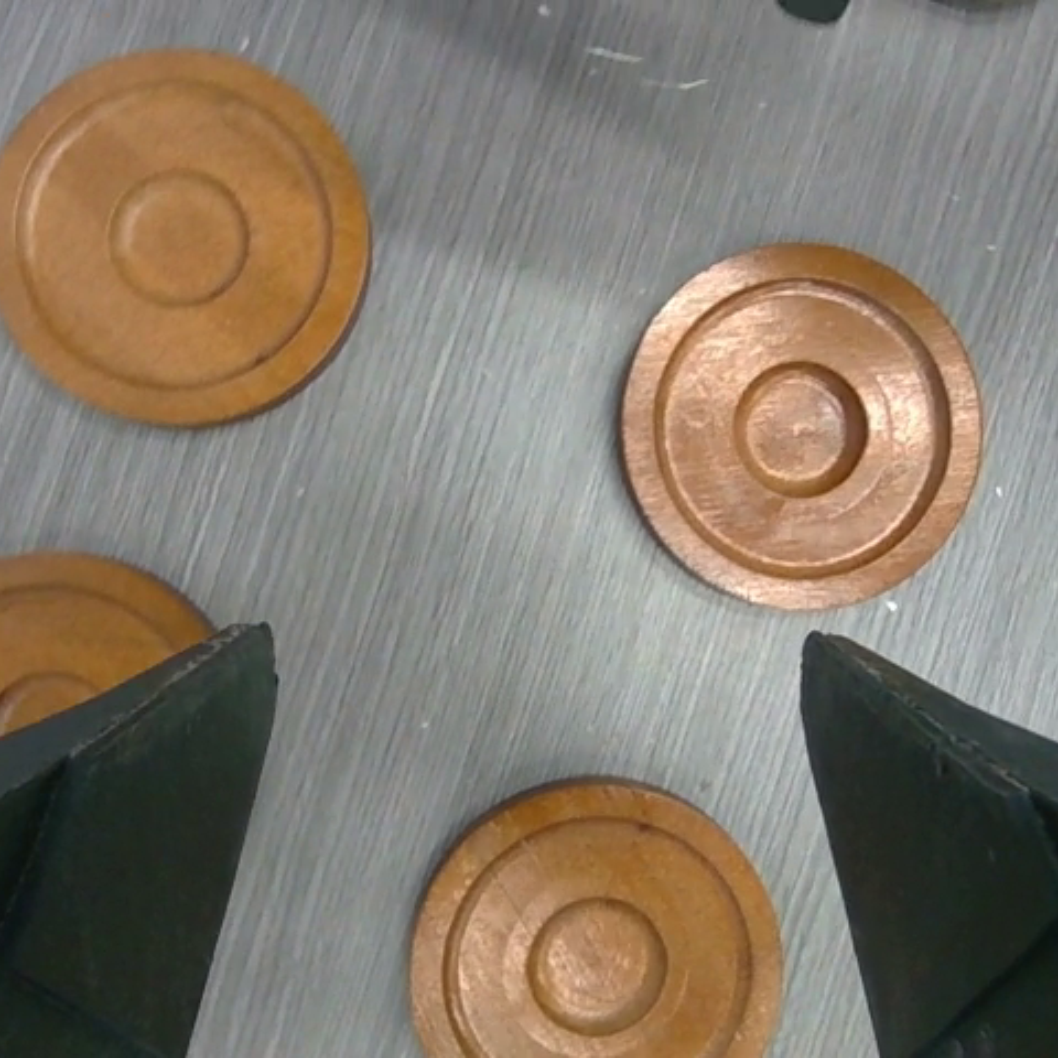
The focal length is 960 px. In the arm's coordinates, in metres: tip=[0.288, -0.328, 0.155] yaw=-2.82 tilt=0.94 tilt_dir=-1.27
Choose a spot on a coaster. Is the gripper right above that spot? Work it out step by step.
Coaster: pixel (177, 208)
Going straight down, the gripper lands at: (528, 626)
Error right in the picture: about -0.103 m
Error up in the picture: about 0.122 m
Picture right, in the arm's axes = (cos(yaw), sin(yaw)) = (cos(-2.82), sin(-2.82)) = (-0.949, -0.316)
Picture up, in the arm's axes = (-sin(yaw), cos(yaw)) = (0.316, -0.949)
Move = error right * picture right + error up * picture up = -0.103 * (-0.949, -0.316) + 0.122 * (0.316, -0.949) = (0.136, -0.083) m
Target = tip + move = (0.288, -0.328) + (0.136, -0.083) = (0.424, -0.411) m
Distance to move = sqrt(0.136^2 + (-0.083)^2) = 0.159 m
Lined up (within 0.02 m)? 0.159 >= 0.02, so no
